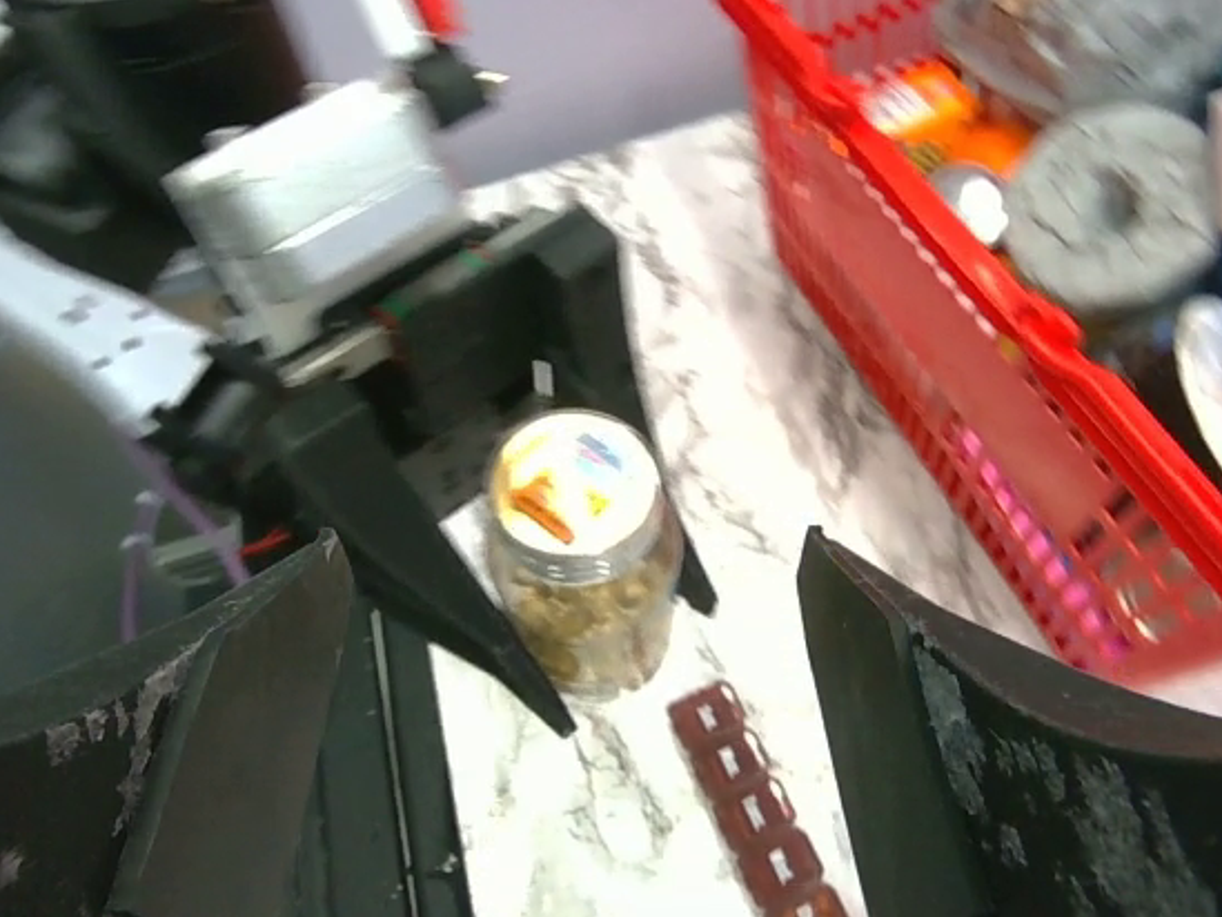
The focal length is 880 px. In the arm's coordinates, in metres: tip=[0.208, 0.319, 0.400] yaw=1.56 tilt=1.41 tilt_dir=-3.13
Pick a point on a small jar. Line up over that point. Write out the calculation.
Small jar: at (584, 528)
Where the gripper would land: (688, 837)
Gap right in the image ≈ -0.004 m
Gap up in the image ≈ 0.024 m
Image right, in the arm's axes = (cos(yaw), sin(yaw)) = (cos(1.56), sin(1.56)) = (0.011, 1.000)
Image up, in the arm's axes = (-sin(yaw), cos(yaw)) = (-1.000, 0.011)
Move = gap right × image right + gap up × image up = -0.004 × (0.011, 1.000) + 0.024 × (-1.000, 0.011) = (-0.024, -0.004) m
Target = tip + move = (0.208, 0.319) + (-0.024, -0.004) = (0.184, 0.315) m
Distance to move = √((-0.024)² + (-0.004)²) = 0.024 m
Lined up before the move (within 0.02 m)? 0.024 ≥ 0.02, so no
